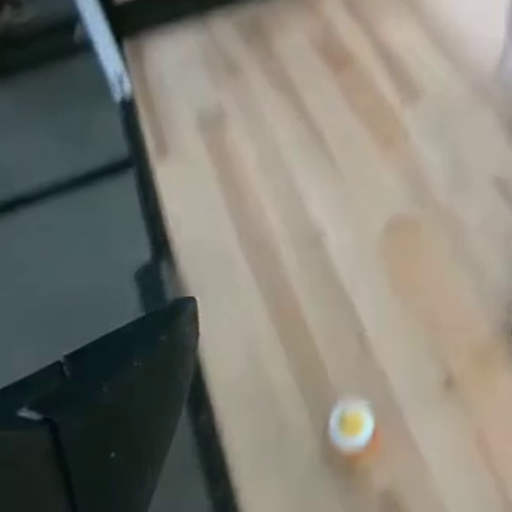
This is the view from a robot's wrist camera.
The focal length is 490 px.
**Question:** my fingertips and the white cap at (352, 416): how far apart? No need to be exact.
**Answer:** Estimated at 20 cm.

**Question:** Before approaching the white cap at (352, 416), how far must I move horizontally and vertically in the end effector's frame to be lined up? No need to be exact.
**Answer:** Move 1 cm to the right and 14 cm down.

